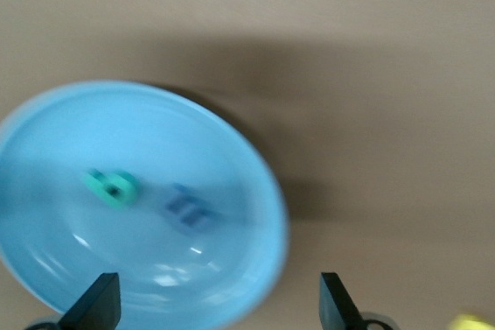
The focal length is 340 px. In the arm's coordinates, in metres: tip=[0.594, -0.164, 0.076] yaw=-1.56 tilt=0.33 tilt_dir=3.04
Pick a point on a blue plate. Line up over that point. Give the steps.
Blue plate: at (38, 157)
Spot straight below the gripper: (231, 200)
Offset right in the image ≈ -0.124 m
Offset up in the image ≈ 0.033 m
Image right, in the arm's axes = (cos(yaw), sin(yaw)) = (cos(-1.56), sin(-1.56)) = (0.011, -1.000)
Image up, in the arm's axes = (-sin(yaw), cos(yaw)) = (1.000, 0.011)
Move = offset right * image right + offset up * image up = -0.124 * (0.011, -1.000) + 0.033 * (1.000, 0.011) = (0.032, 0.124) m
Target = tip + move = (0.594, -0.164) + (0.032, 0.124) = (0.626, -0.040) m
Distance to move = sqrt(0.032^2 + 0.124^2) = 0.128 m
Lined up before moving (within 0.02 m)? 0.128 >= 0.02, so no
